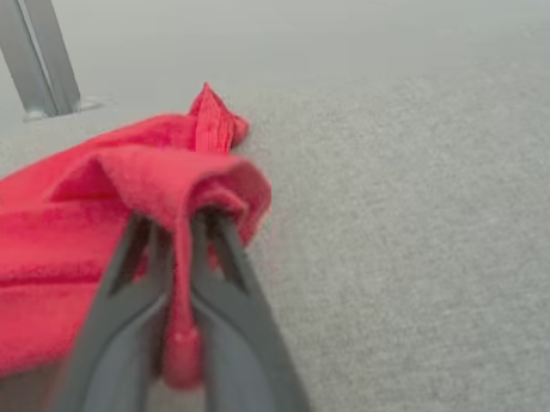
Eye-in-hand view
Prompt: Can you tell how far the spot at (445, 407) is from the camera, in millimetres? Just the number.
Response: 208

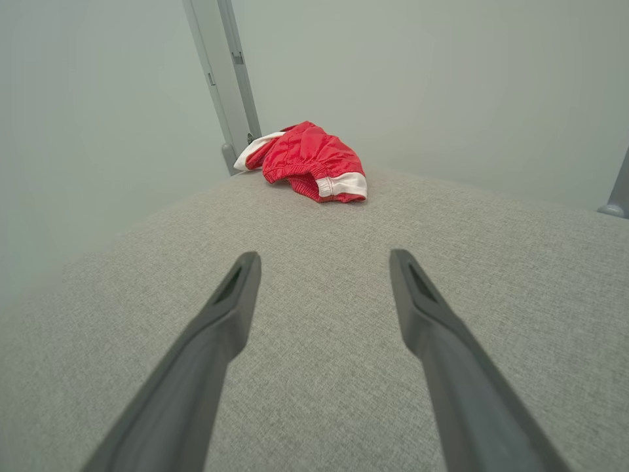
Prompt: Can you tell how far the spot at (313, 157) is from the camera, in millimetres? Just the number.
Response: 406

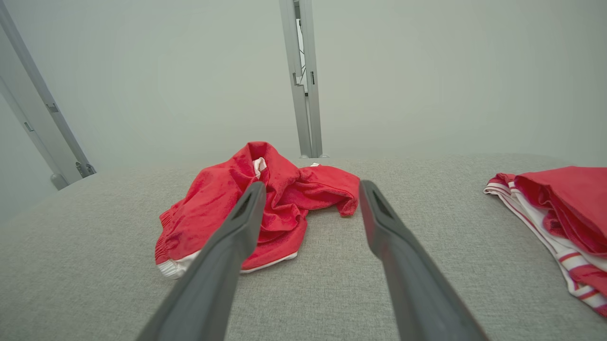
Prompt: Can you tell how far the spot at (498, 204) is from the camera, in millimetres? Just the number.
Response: 289

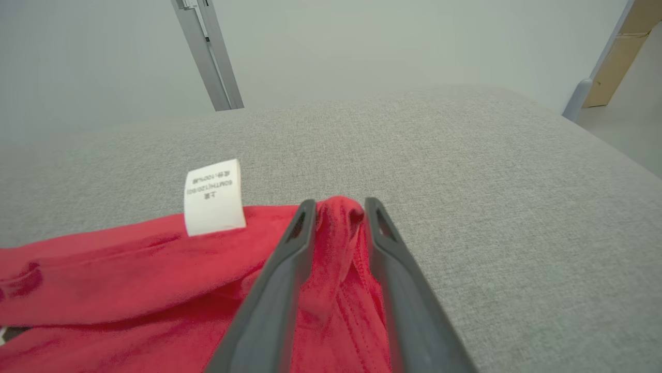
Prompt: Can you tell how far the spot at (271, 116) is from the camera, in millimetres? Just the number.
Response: 327

